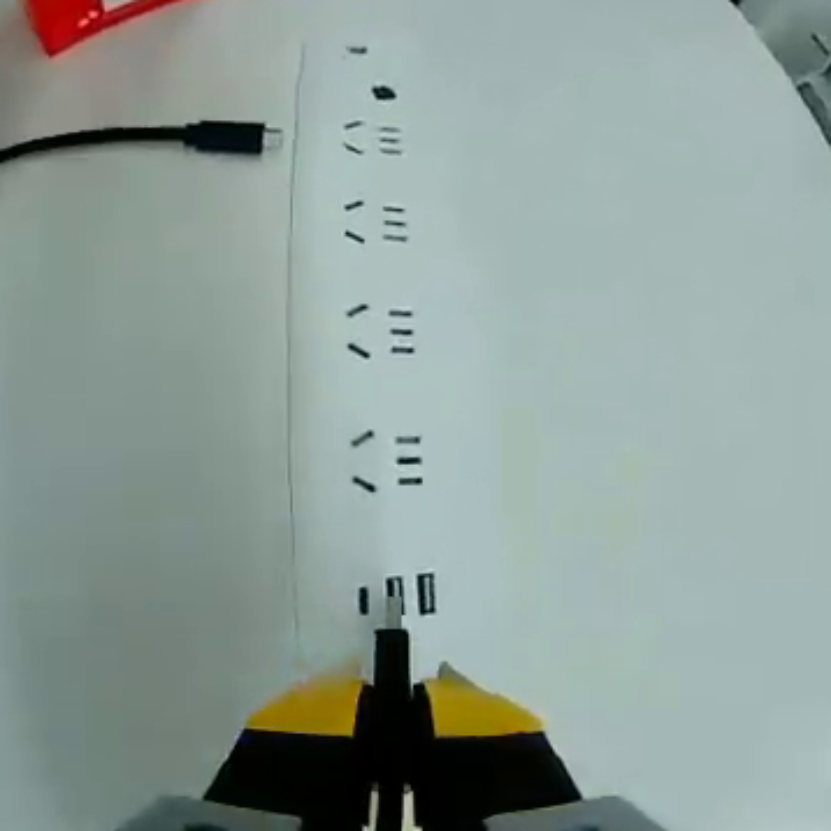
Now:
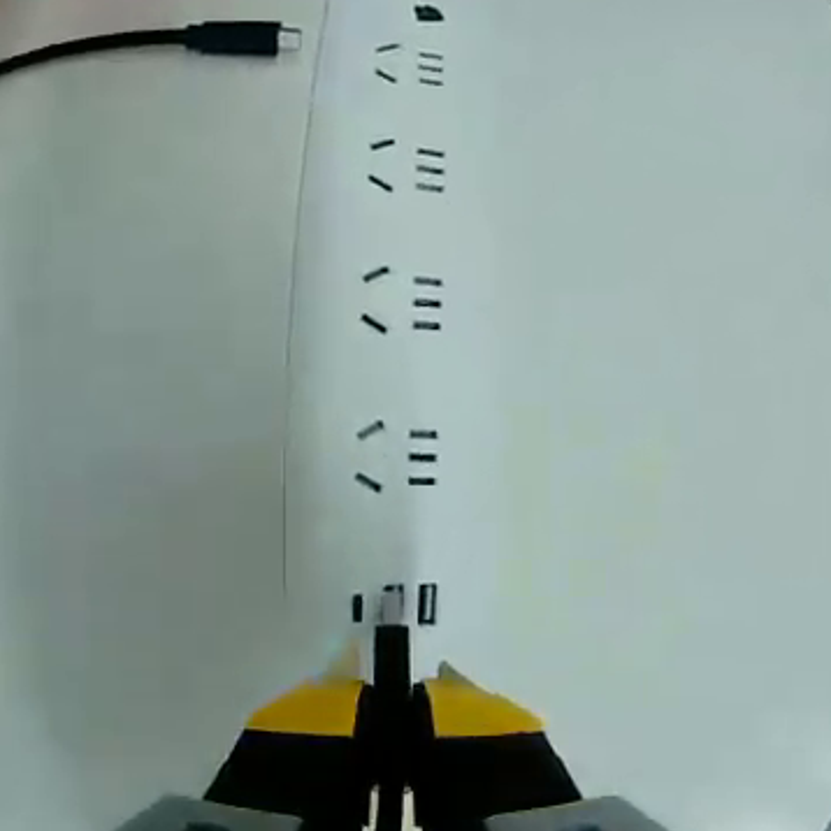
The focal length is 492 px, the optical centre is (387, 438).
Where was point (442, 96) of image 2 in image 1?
[402, 162]
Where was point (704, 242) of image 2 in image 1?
[640, 263]
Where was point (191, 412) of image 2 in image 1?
[204, 430]
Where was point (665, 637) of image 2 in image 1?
[658, 621]
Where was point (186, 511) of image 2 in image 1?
[201, 519]
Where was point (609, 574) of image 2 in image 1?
[592, 561]
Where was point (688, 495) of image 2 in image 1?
[656, 484]
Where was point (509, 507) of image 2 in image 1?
[490, 501]
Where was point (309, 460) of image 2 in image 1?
[310, 468]
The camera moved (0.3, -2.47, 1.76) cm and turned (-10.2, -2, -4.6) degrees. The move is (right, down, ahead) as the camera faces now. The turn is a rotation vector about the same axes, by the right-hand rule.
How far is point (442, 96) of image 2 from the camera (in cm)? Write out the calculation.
Same point in image 1: (402, 162)
Lens distortion: too large to triangulate
Depth by eye: about 13.0 cm
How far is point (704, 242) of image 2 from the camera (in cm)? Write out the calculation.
Same point in image 1: (640, 263)
Lens distortion: too large to triangulate
Depth by eye: about 15.3 cm
